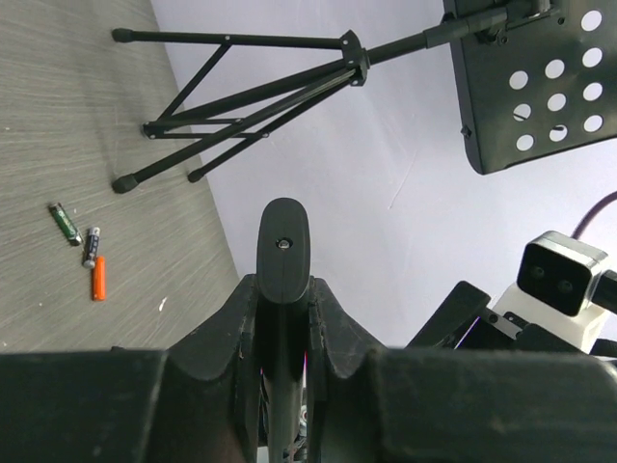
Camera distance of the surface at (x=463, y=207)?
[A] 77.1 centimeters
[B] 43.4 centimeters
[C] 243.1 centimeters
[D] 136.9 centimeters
[A] 77.1 centimeters

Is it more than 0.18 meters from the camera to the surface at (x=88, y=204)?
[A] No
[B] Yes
[B] Yes

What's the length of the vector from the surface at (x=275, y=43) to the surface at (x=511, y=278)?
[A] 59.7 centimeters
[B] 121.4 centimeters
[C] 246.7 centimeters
[A] 59.7 centimeters

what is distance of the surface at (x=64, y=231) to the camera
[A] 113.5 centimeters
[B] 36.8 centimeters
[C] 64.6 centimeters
[B] 36.8 centimeters

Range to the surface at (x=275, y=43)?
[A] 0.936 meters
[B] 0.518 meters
[B] 0.518 meters

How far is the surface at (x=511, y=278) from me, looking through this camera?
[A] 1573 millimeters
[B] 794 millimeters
[B] 794 millimeters

